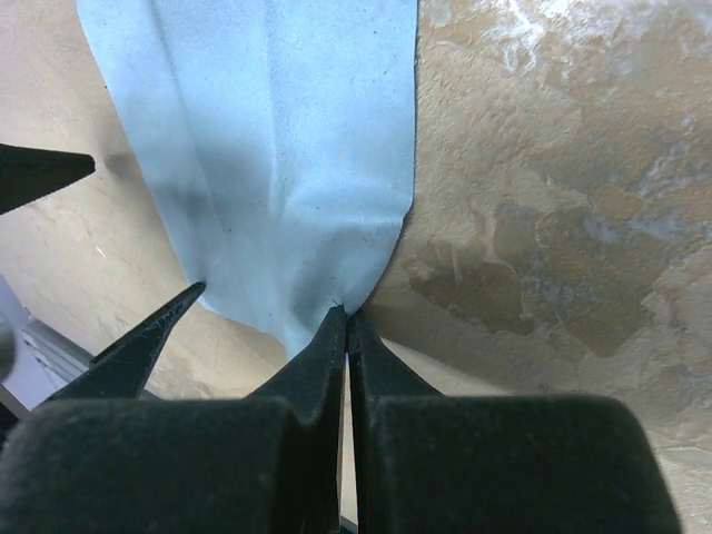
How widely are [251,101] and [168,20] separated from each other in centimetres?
3.8

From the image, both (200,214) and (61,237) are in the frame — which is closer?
(200,214)

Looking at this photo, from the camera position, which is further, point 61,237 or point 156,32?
point 61,237

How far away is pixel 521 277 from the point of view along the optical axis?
10.7 cm

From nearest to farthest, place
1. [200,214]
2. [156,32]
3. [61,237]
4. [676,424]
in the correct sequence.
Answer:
[676,424], [156,32], [200,214], [61,237]

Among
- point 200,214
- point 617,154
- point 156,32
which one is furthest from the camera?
point 200,214

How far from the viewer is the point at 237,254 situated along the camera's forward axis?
172 mm

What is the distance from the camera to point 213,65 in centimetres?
13.0

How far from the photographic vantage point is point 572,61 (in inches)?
3.10

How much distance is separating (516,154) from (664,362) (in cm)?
5.8

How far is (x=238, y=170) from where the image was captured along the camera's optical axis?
14.7 cm

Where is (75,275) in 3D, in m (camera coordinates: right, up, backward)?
(-0.208, -0.002, -0.312)

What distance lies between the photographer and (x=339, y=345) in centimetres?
11.2

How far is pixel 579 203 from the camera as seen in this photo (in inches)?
3.57

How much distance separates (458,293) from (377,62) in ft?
0.204

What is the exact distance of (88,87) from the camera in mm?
176

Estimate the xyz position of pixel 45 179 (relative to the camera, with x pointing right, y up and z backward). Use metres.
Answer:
(-0.128, 0.038, -0.174)

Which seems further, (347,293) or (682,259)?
(347,293)

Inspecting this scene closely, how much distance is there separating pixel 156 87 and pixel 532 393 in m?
0.159

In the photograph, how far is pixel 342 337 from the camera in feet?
0.382

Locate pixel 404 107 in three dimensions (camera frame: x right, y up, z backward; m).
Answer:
(0.010, 0.039, -0.102)

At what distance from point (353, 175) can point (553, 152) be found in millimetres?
52

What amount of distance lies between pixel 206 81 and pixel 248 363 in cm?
13.6
